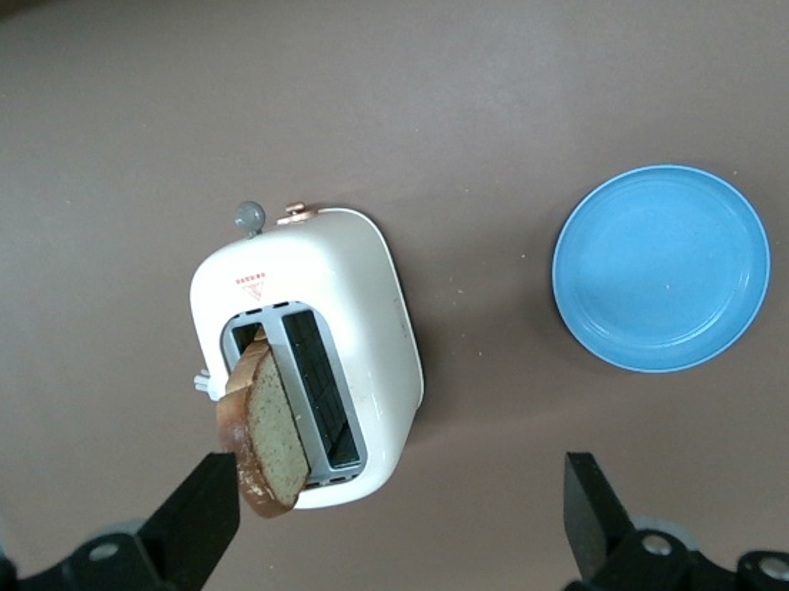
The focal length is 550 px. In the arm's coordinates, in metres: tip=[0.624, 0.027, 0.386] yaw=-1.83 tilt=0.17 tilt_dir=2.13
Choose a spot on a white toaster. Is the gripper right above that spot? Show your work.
White toaster: at (363, 336)
Where the gripper would land: (472, 234)
Gap right in the picture ≈ -0.075 m
Gap up in the picture ≈ -0.051 m
Picture right, in the arm's axes = (cos(yaw), sin(yaw)) = (cos(-1.83), sin(-1.83)) = (-0.256, -0.967)
Picture up, in the arm's axes = (-sin(yaw), cos(yaw)) = (0.967, -0.256)
Move = gap right × picture right + gap up × picture up = -0.075 × (-0.256, -0.967) + (-0.051) × (0.967, -0.256) = (-0.030, 0.086) m
Goal = tip + move = (0.624, 0.027) + (-0.030, 0.086) = (0.594, 0.113) m
Distance to move = √((-0.030)² + 0.086²) = 0.091 m
Lined up (within 0.02 m)? 0.091 ≥ 0.02, so no
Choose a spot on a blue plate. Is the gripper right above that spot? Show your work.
Blue plate: at (661, 267)
Where the gripper would land: (472, 234)
Gap right in the picture ≈ 0.182 m
Gap up in the picture ≈ -0.032 m
Picture right, in the arm's axes = (cos(yaw), sin(yaw)) = (cos(-1.83), sin(-1.83)) = (-0.256, -0.967)
Picture up, in the arm's axes = (-sin(yaw), cos(yaw)) = (0.967, -0.256)
Move = gap right × picture right + gap up × picture up = 0.182 × (-0.256, -0.967) + (-0.032) × (0.967, -0.256) = (-0.078, -0.168) m
Goal = tip + move = (0.624, 0.027) + (-0.078, -0.168) = (0.546, -0.141) m
Distance to move = √((-0.078)² + (-0.168)²) = 0.185 m
Lined up (within 0.02 m)? 0.185 ≥ 0.02, so no
